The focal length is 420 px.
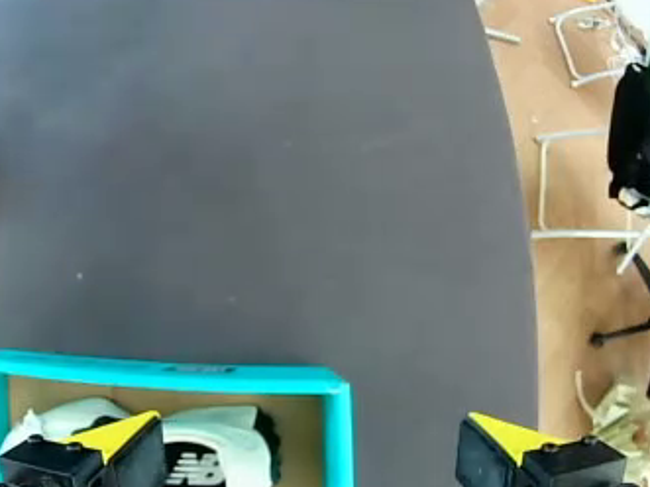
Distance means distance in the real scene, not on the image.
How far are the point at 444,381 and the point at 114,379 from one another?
307 mm

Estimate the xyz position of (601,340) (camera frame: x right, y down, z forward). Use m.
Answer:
(0.938, 0.315, 1.150)

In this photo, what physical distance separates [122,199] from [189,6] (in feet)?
0.941

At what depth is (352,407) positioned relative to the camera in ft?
1.249

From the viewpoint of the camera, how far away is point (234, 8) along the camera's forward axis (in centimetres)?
48.3

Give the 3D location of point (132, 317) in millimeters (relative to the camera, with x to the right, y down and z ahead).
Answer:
(-194, 73, 384)

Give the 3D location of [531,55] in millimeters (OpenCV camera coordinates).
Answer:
(862, -792, 1460)

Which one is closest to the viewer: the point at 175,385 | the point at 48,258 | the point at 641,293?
the point at 175,385

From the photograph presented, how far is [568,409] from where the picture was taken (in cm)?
112.4

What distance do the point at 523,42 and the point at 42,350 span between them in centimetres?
187.1

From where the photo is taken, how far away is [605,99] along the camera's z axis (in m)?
1.462

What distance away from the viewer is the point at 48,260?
0.390 meters

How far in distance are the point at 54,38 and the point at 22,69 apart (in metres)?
0.065

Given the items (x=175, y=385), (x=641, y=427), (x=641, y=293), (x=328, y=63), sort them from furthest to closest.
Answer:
1. (x=641, y=293)
2. (x=641, y=427)
3. (x=328, y=63)
4. (x=175, y=385)

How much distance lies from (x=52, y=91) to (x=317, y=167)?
1.227 feet

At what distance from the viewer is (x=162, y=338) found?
15.03 inches

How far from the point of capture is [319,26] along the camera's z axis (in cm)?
48.2

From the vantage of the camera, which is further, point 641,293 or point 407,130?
point 641,293

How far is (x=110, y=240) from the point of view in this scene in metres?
0.401

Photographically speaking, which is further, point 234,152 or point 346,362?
point 234,152

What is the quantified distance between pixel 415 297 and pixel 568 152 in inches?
52.09

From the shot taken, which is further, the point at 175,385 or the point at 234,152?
the point at 234,152

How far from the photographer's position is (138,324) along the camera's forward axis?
38.3 centimetres
